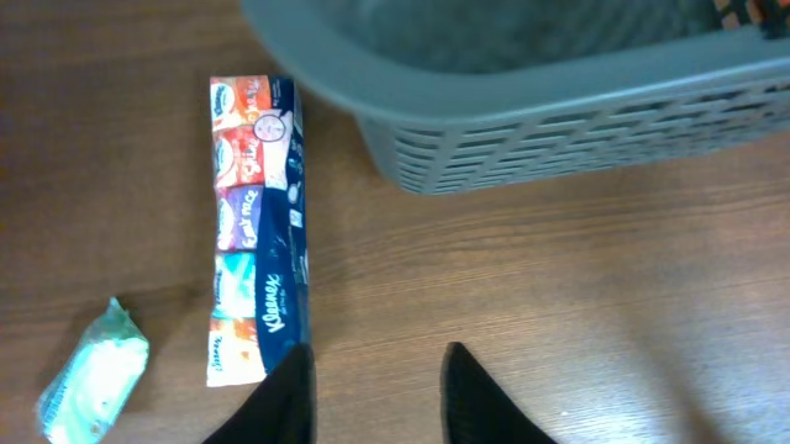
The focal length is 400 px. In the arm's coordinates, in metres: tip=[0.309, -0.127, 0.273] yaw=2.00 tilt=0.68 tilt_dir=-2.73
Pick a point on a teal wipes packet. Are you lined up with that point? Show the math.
Teal wipes packet: at (83, 398)
Spot straight below the gripper: (389, 327)
Gap right in the picture ~ -0.249 m
Gap up in the picture ~ -0.059 m
Picture right, in the arm's axes = (cos(yaw), sin(yaw)) = (cos(2.00), sin(2.00)) = (-0.416, 0.909)
Picture up, in the arm's axes = (-sin(yaw), cos(yaw)) = (-0.909, -0.416)
Move = gap right * picture right + gap up * picture up = -0.249 * (-0.416, 0.909) + (-0.059) * (-0.909, -0.416) = (0.157, -0.202) m
New position = tip + move = (0.309, -0.127) + (0.157, -0.202) = (0.466, -0.329) m
Length of the move = sqrt(0.157**2 + (-0.202)**2) = 0.256 m
Lined up (within 0.02 m)? 0.256 >= 0.02, so no
